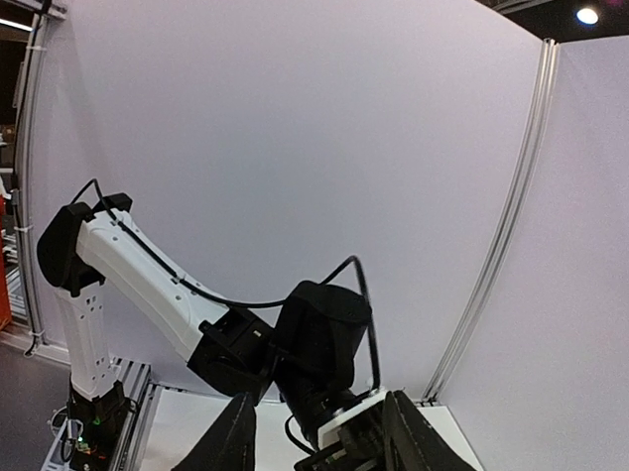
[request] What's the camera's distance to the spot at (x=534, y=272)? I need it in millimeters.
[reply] 596
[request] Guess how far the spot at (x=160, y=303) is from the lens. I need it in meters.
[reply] 0.296
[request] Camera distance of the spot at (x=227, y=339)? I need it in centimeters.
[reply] 29.0
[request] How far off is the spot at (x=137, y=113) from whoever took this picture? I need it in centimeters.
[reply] 51.3
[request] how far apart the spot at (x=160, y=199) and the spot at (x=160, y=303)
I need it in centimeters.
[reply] 33.2
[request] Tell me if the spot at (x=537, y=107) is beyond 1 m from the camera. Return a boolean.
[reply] False
